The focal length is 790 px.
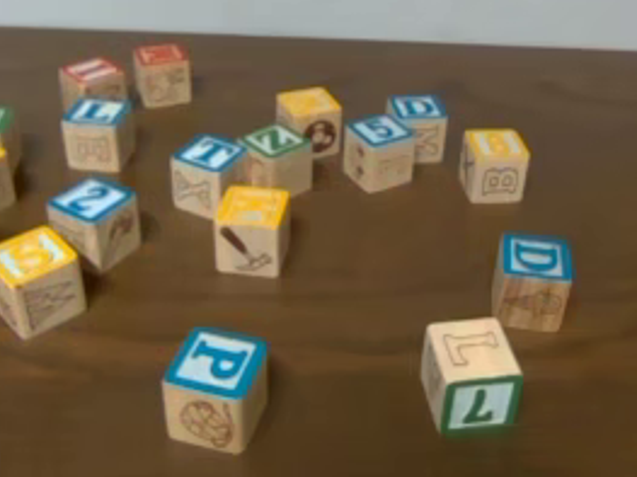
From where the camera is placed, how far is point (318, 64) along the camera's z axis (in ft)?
1.89

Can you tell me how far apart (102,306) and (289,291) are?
0.08 metres

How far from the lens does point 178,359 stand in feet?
0.96

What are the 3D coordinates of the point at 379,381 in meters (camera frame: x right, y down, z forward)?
(0.025, 0.057, 0.326)

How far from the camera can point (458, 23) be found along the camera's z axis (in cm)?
60.7

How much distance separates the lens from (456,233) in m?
0.41

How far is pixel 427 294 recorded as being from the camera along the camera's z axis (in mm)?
369

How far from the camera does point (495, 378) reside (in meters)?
0.29

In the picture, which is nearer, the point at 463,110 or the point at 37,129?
the point at 37,129

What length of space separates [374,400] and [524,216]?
6.18 inches

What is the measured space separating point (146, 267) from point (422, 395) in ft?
0.48

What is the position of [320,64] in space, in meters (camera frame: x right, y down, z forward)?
(0.003, -0.129, 0.575)

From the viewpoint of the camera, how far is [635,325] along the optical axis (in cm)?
35.4

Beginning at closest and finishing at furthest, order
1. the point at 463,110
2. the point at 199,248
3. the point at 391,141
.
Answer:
1. the point at 199,248
2. the point at 391,141
3. the point at 463,110

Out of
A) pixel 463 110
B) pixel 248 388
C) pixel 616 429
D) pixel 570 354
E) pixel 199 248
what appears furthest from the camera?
pixel 463 110

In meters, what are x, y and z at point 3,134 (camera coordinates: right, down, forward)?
(-0.167, -0.057, 0.430)

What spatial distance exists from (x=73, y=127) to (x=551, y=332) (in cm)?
27.0

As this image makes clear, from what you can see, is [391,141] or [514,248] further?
[391,141]

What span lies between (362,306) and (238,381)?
3.69 inches

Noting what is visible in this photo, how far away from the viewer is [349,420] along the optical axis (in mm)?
311

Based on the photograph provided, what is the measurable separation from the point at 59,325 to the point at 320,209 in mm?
144

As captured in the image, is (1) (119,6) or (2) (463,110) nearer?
(2) (463,110)

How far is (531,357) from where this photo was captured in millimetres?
338
